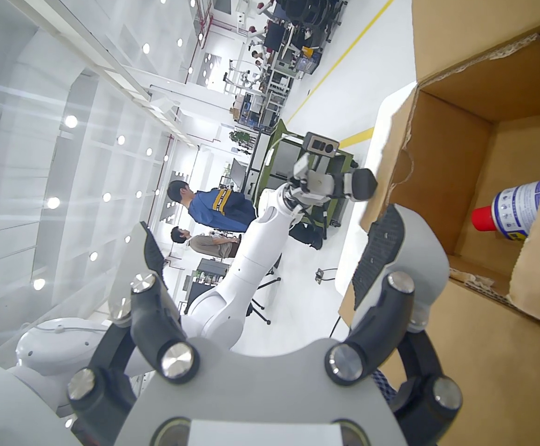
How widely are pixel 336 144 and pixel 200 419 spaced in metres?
0.454

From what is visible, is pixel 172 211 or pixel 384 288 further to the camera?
pixel 172 211

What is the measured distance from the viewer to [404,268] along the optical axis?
0.248 feet

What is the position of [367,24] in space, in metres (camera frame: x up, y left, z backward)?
(2.285, -1.131, -2.276)

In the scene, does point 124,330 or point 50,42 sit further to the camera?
point 50,42

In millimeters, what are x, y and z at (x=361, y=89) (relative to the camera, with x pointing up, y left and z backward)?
(1358, -923, -2115)

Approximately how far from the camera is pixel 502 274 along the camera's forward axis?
0.274m

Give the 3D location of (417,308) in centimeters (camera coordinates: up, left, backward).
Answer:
(-3.0, -5.1, -7.6)

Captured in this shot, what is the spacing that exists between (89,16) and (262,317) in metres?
5.288

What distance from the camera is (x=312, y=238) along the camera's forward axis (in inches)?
85.54

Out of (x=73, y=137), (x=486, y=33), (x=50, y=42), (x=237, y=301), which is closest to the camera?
(x=486, y=33)

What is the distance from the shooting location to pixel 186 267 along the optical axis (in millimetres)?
6186

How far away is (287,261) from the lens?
3055 mm

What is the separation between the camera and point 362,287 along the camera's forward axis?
0.085 metres

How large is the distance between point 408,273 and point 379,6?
10.900ft

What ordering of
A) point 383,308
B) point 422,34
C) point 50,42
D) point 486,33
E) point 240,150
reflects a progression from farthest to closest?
point 240,150 > point 50,42 > point 422,34 > point 486,33 > point 383,308

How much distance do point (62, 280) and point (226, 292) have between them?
582.2cm

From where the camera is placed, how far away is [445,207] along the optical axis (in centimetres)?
33.6

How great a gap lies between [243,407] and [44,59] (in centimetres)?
509.7

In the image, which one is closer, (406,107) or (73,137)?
(406,107)

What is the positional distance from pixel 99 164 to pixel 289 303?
192.16 inches

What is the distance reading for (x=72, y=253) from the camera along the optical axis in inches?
177.47

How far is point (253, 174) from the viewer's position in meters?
1.904
